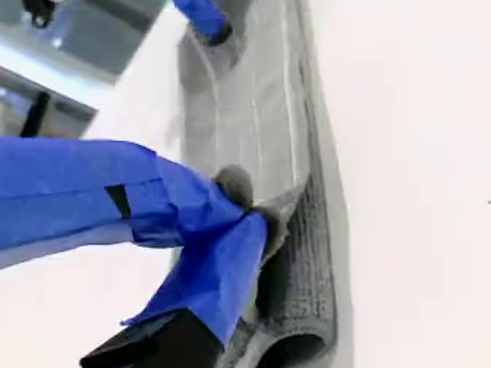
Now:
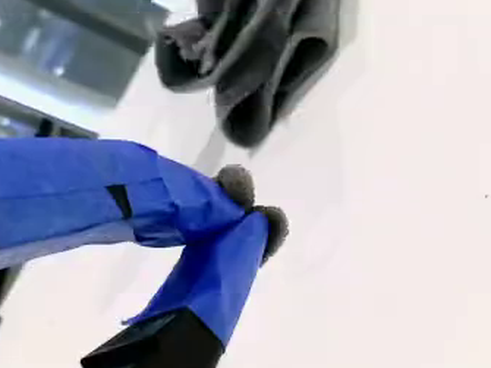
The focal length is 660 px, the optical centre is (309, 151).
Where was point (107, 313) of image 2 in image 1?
[98, 292]
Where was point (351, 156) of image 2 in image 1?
[350, 151]
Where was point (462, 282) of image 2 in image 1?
[457, 287]
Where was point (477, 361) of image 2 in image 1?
out of view
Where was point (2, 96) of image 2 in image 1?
out of view
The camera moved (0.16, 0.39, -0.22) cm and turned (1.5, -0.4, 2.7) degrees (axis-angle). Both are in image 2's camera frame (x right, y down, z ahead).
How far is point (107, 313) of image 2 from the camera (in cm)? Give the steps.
In image 1: (98, 292)
Lens distortion: small
With the camera's turn undone = (98, 292) rotated by (-1.5, 0.4, -2.7) degrees = (109, 320)
Parallax in y = 320 − 313 = 7 px, too small to triangulate
Depth ≈ 45.0 cm
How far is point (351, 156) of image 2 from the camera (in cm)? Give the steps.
In image 1: (350, 151)
Lens distortion: small
With the camera's turn undone = (350, 151) rotated by (-1.5, 0.4, -2.7) degrees = (355, 166)
Parallax in y = 166 − 156 = 10 px
Pixels from centre = 166 − 151 = 15 px
Depth = (focal length × move down − pixels from centre × move ahead) / parallax = (660 × 0.39 − 15 × (-0.22)) / 10 = (257.4 − (-3.3)) / 10 = 260.7 / 10 = 26.1 cm
